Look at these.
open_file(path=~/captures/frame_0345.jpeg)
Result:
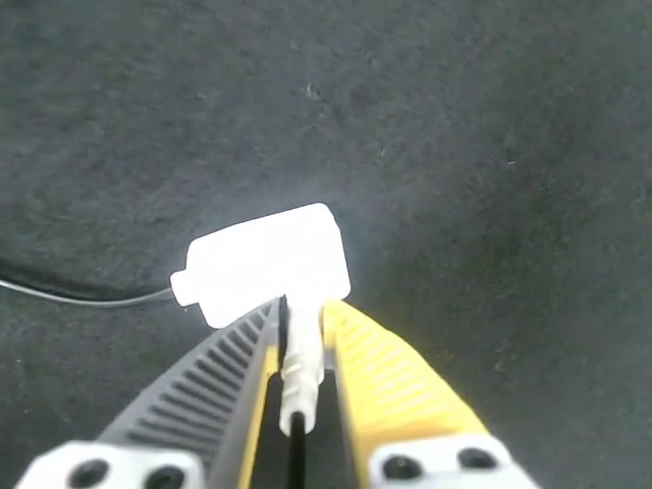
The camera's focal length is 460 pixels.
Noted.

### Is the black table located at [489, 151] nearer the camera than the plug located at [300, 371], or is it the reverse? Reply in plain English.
The plug is closer.

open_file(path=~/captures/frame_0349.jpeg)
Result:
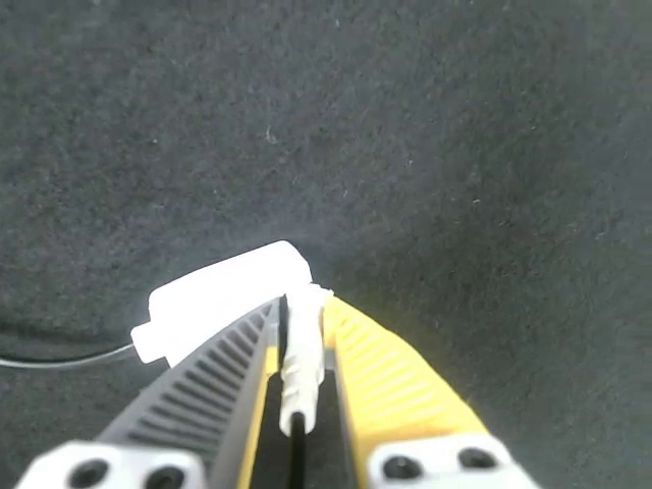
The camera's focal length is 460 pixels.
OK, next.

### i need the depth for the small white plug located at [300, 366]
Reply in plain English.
About 114 mm from the camera.

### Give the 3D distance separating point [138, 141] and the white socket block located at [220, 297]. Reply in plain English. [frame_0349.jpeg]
Close to 52 mm.

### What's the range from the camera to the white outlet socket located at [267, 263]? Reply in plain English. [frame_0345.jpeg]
Estimated at 146 mm.

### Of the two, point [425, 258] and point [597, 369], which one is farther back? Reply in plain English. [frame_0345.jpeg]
Point [597, 369] is further away.

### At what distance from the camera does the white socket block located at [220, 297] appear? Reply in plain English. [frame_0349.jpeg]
It's about 146 mm away.

